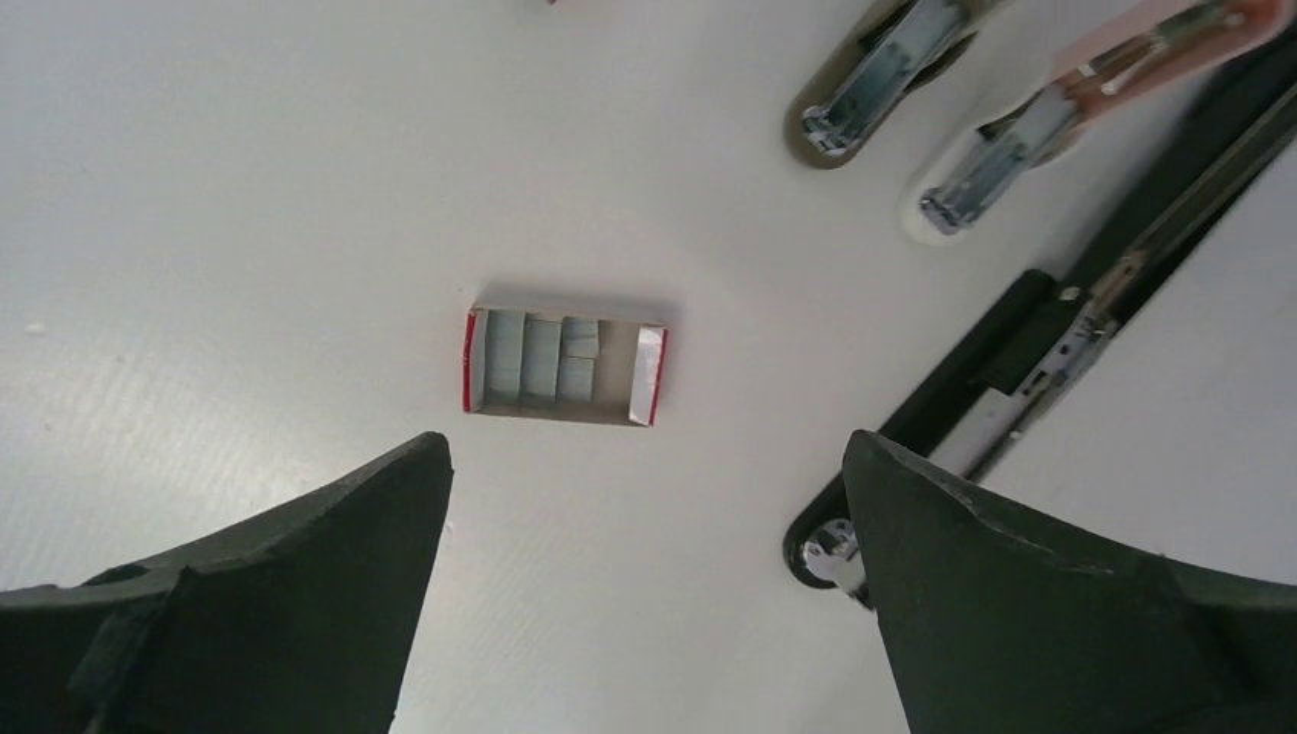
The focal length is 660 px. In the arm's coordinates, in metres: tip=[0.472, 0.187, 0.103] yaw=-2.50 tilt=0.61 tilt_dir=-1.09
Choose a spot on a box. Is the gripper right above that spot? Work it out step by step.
Box: pixel (555, 366)
Spot straight below the gripper: (618, 343)
Offset right in the image ≈ -0.022 m
Offset up in the image ≈ -0.007 m
Image right, in the arm's axes = (cos(yaw), sin(yaw)) = (cos(-2.50), sin(-2.50)) = (-0.801, -0.598)
Image up, in the arm's axes = (-sin(yaw), cos(yaw)) = (0.598, -0.801)
Move = offset right × image right + offset up × image up = -0.022 × (-0.801, -0.598) + (-0.007) × (0.598, -0.801) = (0.013, 0.019) m
New position = tip + move = (0.472, 0.187) + (0.013, 0.019) = (0.485, 0.206) m
Distance to move = √(0.013² + 0.019²) = 0.023 m
Lined up (within 0.02 m)? 0.023 ≥ 0.02, so no
